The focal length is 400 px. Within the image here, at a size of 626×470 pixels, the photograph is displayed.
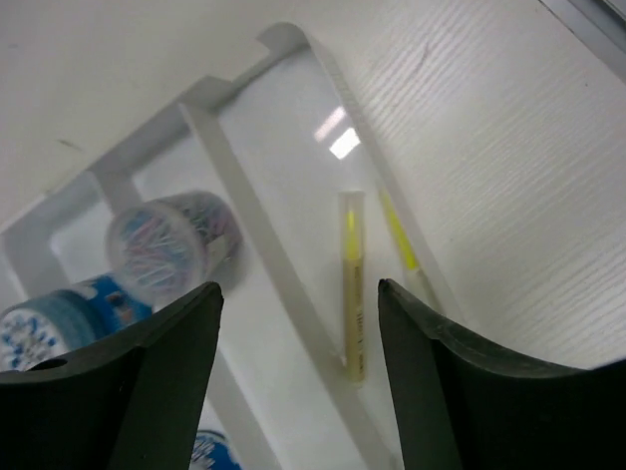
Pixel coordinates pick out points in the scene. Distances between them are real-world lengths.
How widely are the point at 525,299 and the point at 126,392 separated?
198 millimetres

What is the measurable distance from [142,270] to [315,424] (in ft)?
0.493

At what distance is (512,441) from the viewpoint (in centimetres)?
5.5

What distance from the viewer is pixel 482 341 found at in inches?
3.42

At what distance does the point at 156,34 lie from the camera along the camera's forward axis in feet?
0.832

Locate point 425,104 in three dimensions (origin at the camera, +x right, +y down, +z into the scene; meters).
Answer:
(0.059, -0.068, 0.205)

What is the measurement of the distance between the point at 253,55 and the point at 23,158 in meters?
0.225

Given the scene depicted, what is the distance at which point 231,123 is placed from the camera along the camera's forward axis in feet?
0.788

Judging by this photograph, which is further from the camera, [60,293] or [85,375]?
[60,293]

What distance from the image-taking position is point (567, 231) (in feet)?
0.639

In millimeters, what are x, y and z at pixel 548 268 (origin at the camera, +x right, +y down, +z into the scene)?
(121, 17, 200)

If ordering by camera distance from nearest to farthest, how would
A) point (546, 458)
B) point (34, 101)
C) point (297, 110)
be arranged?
point (546, 458)
point (297, 110)
point (34, 101)

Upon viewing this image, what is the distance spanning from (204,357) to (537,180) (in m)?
0.176

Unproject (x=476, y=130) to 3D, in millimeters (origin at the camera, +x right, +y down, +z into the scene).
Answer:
(83, -53, 200)

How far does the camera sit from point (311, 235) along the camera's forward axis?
23.6cm

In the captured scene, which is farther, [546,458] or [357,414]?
[357,414]

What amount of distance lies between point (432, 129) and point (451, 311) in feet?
0.326

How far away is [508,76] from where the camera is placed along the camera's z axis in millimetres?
193

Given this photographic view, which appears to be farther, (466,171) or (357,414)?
(357,414)

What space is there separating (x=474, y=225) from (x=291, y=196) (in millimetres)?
104

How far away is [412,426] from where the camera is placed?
98mm

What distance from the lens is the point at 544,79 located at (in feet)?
0.617

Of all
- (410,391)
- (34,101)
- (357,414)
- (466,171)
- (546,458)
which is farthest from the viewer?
(34,101)
